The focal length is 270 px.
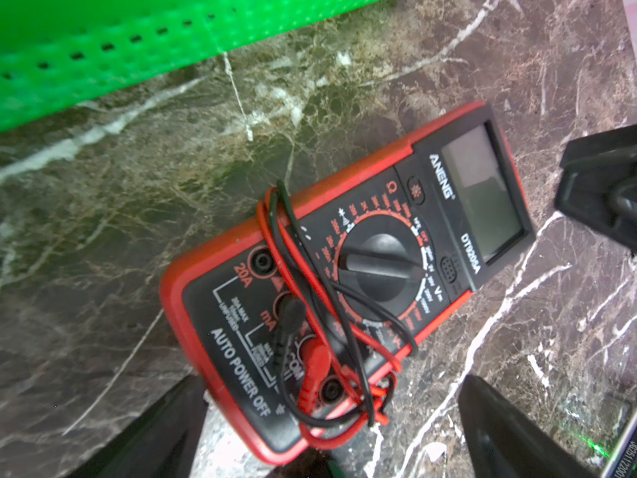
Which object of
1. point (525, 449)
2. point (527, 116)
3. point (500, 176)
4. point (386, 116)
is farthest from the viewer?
point (527, 116)

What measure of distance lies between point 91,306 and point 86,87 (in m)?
0.076

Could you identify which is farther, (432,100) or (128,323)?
(432,100)

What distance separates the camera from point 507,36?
7.74 inches

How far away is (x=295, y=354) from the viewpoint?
0.332 feet

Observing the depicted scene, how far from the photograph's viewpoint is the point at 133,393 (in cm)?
11.6

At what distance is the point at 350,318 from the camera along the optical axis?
104mm

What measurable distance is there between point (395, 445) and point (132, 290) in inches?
6.52

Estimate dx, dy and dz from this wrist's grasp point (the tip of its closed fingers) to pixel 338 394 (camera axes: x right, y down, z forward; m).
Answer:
(0.003, 0.006, 0.009)

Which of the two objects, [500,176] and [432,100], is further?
[432,100]

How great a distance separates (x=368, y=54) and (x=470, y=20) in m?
0.094

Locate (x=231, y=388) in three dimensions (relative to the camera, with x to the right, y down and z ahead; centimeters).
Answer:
(-3.0, 4.9, 9.5)

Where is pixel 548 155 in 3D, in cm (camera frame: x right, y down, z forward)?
(19.6, -6.6, 21.7)

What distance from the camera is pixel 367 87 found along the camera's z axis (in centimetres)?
15.4

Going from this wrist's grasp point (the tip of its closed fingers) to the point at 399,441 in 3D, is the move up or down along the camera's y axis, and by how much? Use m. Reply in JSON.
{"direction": "down", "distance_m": 0.067}

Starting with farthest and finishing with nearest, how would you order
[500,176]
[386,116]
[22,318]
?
[386,116], [500,176], [22,318]

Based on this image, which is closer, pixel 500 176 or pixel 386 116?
pixel 500 176

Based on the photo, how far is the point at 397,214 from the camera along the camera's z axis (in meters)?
0.113

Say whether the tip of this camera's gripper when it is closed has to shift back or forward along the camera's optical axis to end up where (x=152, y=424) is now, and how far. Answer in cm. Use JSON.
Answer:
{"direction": "back", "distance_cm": 2.4}

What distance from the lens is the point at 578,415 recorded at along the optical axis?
0.771ft

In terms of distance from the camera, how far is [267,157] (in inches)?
5.29

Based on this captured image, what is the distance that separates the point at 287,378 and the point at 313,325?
0.020 meters

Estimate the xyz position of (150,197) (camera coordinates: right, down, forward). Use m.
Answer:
(-0.071, -0.016, 0.117)

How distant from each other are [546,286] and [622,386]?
174 millimetres

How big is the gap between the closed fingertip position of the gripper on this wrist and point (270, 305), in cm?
3.6

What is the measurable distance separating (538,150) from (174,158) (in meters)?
0.264

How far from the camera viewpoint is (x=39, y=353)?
0.346 feet
